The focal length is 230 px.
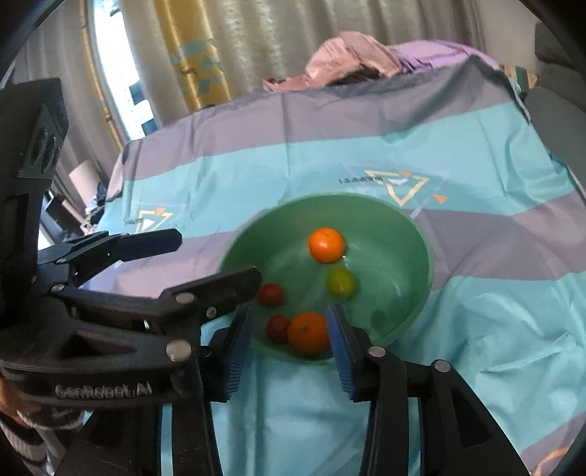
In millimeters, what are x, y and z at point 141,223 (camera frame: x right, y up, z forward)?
(-397, 74, 497)

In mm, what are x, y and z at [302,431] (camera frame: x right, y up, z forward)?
(9, -158, 151)

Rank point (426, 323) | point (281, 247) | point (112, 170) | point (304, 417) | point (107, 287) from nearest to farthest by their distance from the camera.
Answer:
point (304, 417)
point (426, 323)
point (281, 247)
point (107, 287)
point (112, 170)

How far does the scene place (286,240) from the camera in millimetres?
293

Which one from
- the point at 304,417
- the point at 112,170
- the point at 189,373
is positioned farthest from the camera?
the point at 112,170

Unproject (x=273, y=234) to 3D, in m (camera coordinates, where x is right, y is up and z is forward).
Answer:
(-0.023, 0.020, 0.281)

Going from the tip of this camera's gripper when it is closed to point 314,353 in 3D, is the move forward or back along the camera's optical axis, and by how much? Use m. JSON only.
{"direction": "forward", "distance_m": 0.063}

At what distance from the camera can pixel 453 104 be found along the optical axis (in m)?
0.320

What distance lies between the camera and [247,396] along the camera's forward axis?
0.577 feet

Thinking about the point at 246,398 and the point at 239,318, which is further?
the point at 246,398

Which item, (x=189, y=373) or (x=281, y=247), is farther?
(x=281, y=247)

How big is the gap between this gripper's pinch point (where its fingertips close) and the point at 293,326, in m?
0.082

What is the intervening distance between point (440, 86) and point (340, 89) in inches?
9.04

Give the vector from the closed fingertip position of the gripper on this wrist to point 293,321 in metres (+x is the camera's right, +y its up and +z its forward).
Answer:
(0.001, -0.030, 0.078)

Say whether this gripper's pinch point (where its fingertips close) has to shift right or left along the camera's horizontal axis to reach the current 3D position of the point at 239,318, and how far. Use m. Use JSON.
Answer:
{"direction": "left", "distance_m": 0.025}

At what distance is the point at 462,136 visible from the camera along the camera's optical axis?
0.338 m

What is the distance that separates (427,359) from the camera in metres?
0.163

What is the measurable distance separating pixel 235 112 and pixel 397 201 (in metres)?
0.439

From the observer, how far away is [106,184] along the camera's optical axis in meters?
0.968

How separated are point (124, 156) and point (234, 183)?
0.437 meters

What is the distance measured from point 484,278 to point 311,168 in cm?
40.0

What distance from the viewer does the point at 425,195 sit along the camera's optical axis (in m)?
0.352

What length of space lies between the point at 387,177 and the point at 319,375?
1.256 ft

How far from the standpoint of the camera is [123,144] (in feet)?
2.667

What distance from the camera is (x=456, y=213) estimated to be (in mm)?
311

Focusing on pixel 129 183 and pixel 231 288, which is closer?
pixel 231 288

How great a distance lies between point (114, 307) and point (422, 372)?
0.374ft
